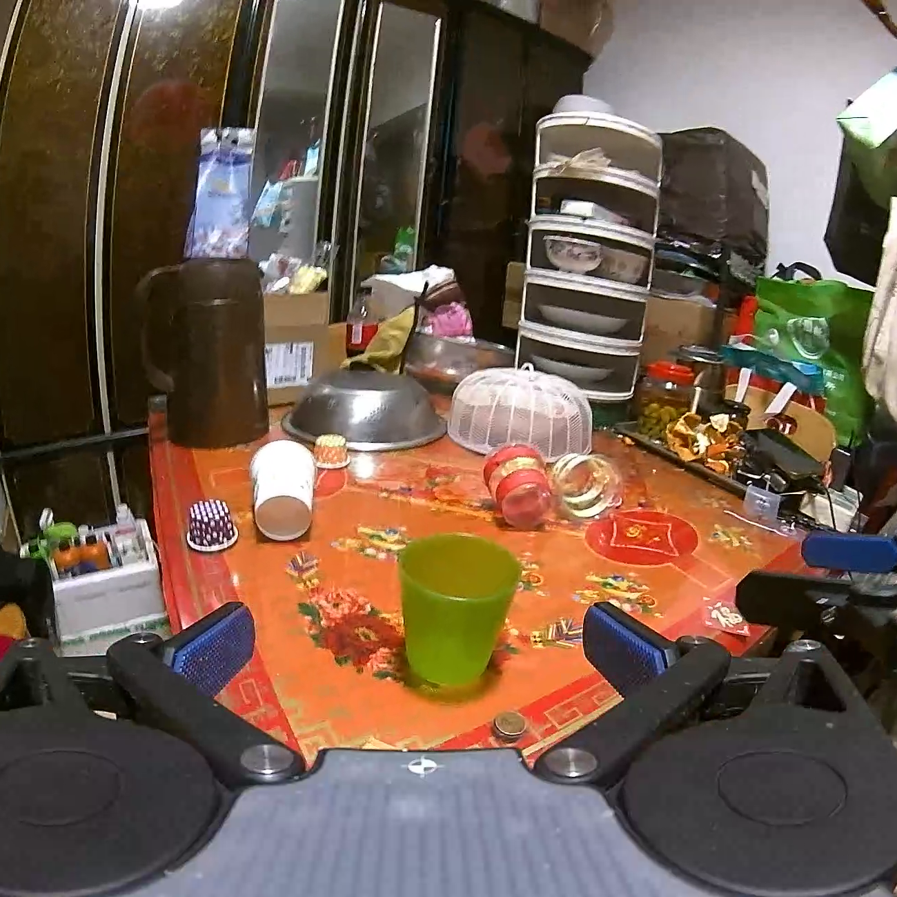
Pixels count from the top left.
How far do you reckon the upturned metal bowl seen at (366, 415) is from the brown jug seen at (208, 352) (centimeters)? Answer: 23.6
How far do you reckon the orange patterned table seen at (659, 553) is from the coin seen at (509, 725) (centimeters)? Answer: 30.2
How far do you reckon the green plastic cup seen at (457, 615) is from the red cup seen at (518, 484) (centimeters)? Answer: 24.8
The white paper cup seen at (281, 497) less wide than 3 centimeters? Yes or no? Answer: No
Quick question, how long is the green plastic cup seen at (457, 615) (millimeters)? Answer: 111
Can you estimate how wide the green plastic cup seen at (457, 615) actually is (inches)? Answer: 2.4
